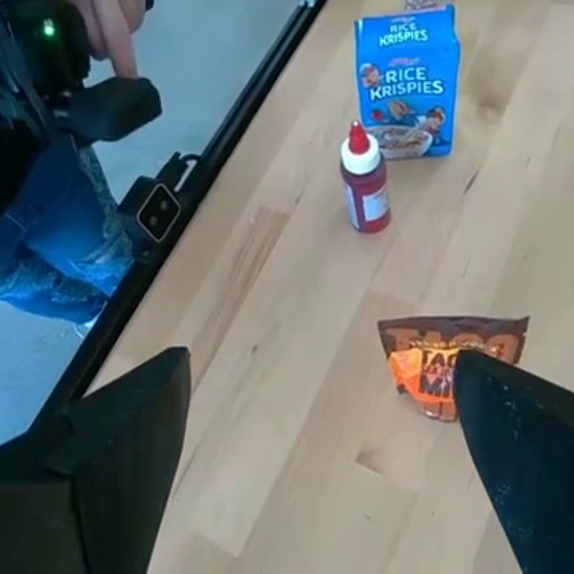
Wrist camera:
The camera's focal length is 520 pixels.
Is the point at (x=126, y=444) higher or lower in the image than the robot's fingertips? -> lower
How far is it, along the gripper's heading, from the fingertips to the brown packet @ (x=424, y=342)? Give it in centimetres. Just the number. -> 17.4
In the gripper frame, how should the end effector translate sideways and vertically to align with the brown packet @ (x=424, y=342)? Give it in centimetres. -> 7.4 right, 8.2 down
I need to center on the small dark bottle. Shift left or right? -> right
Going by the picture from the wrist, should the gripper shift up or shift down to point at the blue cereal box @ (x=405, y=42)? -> up
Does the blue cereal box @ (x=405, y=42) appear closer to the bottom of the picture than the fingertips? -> no
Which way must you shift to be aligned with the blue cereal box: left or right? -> right
